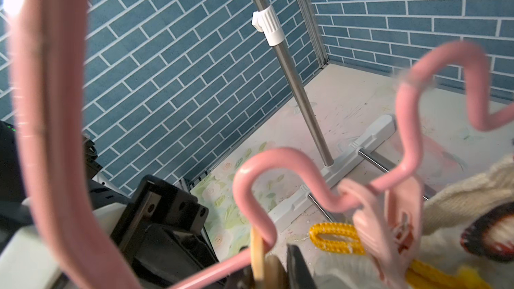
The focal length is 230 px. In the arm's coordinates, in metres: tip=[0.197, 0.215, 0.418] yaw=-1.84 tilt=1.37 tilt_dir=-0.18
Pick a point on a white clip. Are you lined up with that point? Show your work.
White clip: at (265, 23)
Spot straight below the gripper: (264, 255)
Gap right in the image ≈ -0.002 m
Gap up in the image ≈ 0.320 m
Image right, in the arm's axes = (cos(yaw), sin(yaw)) = (cos(-1.84), sin(-1.84)) = (-0.266, -0.964)
Image up, in the arm's axes = (-sin(yaw), cos(yaw)) = (0.964, -0.266)
Move = gap right · image right + gap up · image up = -0.002 · (-0.266, -0.964) + 0.320 · (0.964, -0.266) = (0.309, -0.083) m
Target = tip + move = (0.197, 0.215) + (0.309, -0.083) = (0.506, 0.132) m
Length of the move = √(0.309² + (-0.083)²) = 0.320 m
Lined up (within 0.02 m)? 0.320 ≥ 0.02, so no
